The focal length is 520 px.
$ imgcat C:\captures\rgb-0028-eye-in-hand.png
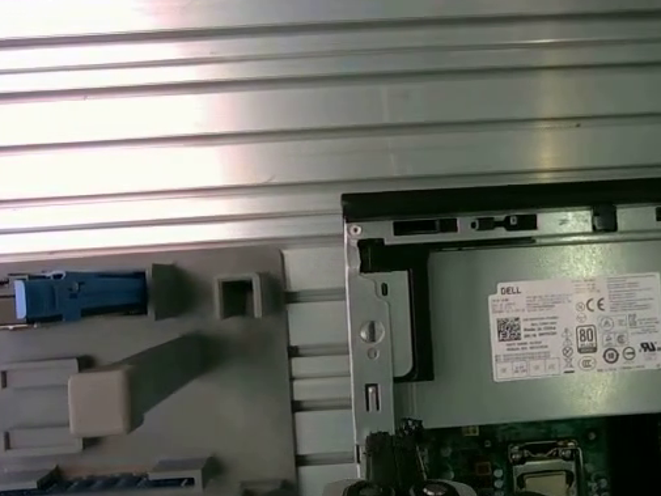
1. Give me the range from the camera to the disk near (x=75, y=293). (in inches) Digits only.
10.1
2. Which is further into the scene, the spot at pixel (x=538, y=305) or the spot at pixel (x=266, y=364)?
spot at pixel (x=266, y=364)
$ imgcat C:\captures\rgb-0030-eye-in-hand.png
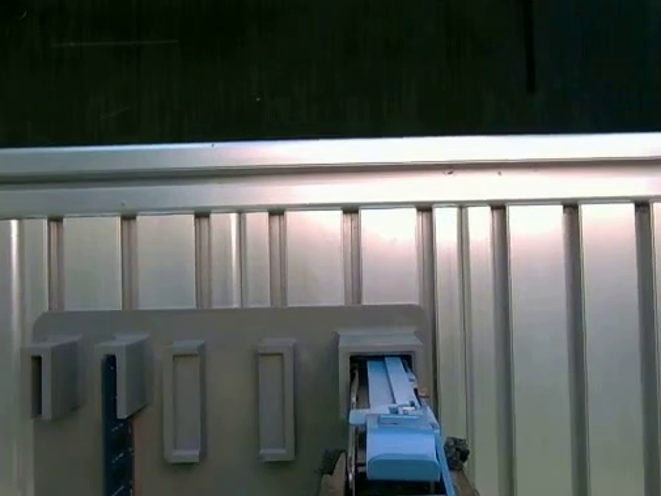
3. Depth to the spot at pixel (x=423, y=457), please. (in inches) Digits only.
4.6
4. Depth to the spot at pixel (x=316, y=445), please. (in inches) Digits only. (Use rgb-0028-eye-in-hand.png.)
14.8
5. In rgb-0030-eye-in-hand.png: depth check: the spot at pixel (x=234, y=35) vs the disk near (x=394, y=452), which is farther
spot at pixel (x=234, y=35)
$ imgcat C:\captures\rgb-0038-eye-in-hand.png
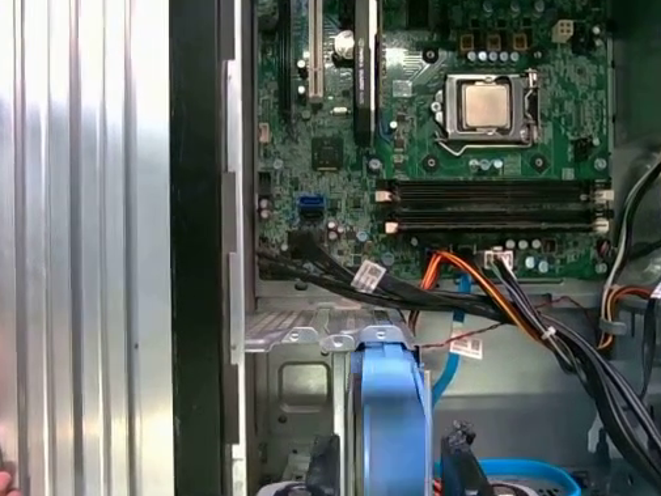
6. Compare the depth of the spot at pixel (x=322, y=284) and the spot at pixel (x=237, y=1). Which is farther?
spot at pixel (x=322, y=284)
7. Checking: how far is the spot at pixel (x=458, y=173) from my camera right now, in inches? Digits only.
13.9
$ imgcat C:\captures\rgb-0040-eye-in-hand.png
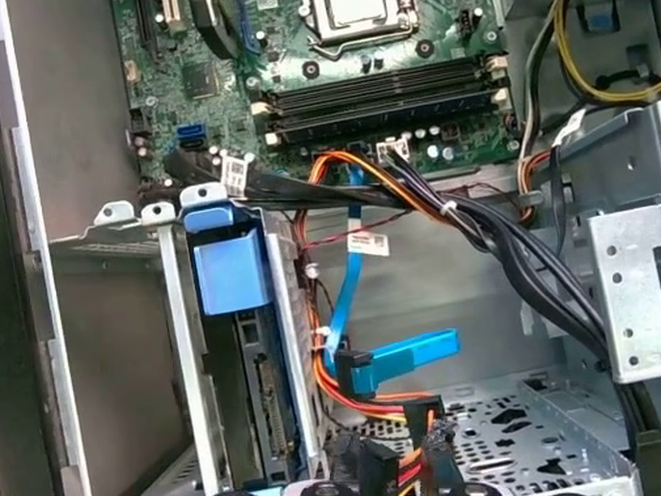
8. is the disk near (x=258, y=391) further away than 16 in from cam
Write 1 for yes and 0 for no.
0
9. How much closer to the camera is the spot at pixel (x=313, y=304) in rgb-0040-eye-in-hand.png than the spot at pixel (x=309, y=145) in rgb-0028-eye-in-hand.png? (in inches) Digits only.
4.5
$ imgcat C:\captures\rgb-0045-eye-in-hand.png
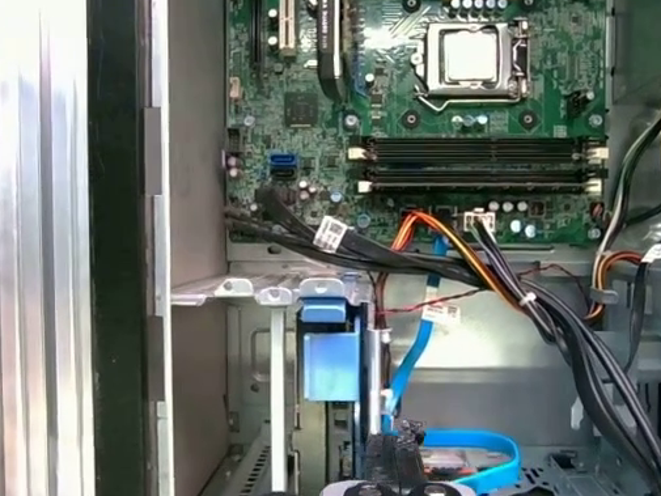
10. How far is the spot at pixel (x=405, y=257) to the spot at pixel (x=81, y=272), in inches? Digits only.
9.4
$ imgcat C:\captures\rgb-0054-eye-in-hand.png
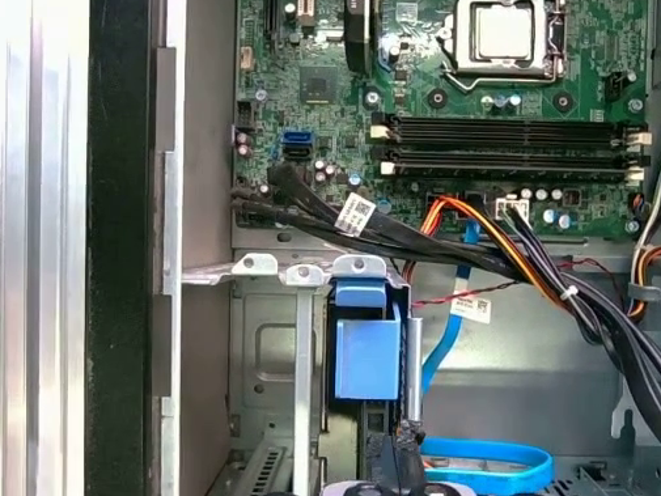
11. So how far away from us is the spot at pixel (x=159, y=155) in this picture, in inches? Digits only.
6.3
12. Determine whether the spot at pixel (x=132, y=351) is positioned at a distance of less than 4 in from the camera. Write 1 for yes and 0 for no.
0
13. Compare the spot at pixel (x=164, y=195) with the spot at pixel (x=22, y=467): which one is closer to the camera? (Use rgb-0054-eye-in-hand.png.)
spot at pixel (x=164, y=195)
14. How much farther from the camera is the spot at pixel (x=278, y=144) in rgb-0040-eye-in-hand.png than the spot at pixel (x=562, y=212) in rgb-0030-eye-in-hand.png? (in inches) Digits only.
1.7
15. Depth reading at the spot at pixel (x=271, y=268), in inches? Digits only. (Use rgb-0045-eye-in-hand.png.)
13.8
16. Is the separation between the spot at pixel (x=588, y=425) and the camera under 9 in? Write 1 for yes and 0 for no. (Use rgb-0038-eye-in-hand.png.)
0
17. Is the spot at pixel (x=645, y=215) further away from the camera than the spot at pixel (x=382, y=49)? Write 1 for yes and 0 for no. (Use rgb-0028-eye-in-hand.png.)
0
